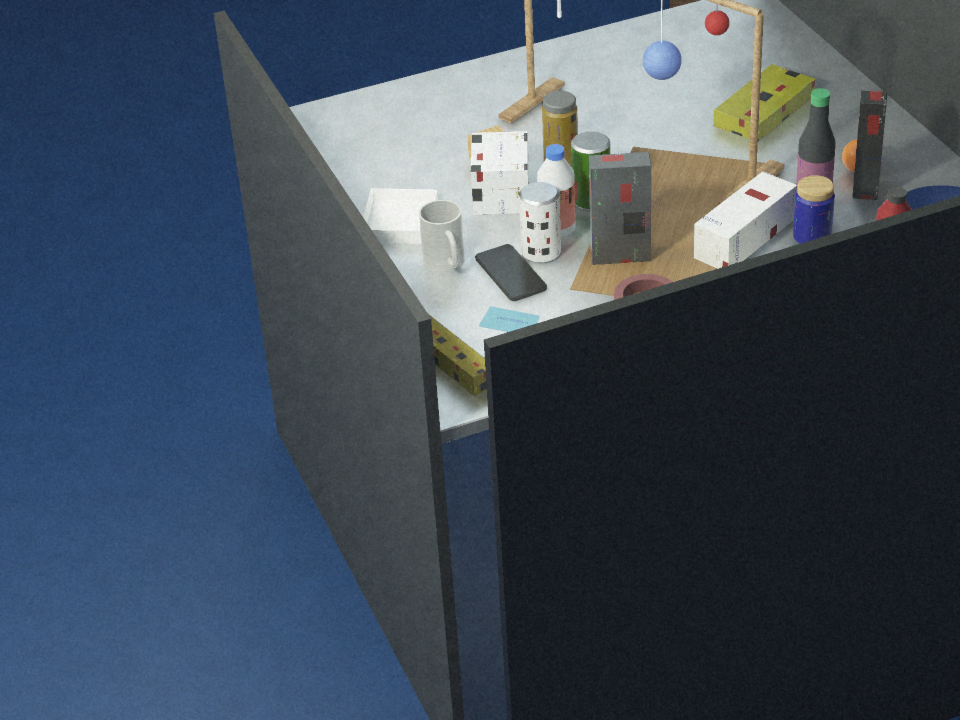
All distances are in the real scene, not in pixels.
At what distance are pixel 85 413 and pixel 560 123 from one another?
1391 millimetres

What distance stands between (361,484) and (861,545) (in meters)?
0.91

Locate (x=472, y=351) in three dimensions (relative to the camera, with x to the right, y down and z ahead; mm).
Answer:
(-12, -13, 3003)

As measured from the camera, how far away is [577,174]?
330.3cm

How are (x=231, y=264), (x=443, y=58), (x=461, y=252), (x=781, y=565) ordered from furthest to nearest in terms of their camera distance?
1. (x=443, y=58)
2. (x=231, y=264)
3. (x=461, y=252)
4. (x=781, y=565)

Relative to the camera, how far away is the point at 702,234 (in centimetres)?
317.7

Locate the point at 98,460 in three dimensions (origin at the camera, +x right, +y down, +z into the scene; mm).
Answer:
(-794, 209, 4076)

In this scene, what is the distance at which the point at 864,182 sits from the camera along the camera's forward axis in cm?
331.0

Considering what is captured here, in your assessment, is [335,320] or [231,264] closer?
[335,320]

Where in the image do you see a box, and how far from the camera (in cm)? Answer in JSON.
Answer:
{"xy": [869, 144], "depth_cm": 326.1}

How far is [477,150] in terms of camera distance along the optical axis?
334.6cm

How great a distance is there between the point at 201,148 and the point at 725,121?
73.97 inches

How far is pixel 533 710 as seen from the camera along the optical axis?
9.702 ft

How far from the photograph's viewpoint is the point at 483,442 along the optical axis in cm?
406.0

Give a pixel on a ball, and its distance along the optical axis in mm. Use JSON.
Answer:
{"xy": [662, 60], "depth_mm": 3319}

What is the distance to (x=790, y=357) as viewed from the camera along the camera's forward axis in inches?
107.50

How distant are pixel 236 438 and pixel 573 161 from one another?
1163mm

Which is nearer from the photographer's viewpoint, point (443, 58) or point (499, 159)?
point (499, 159)

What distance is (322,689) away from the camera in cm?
355.7
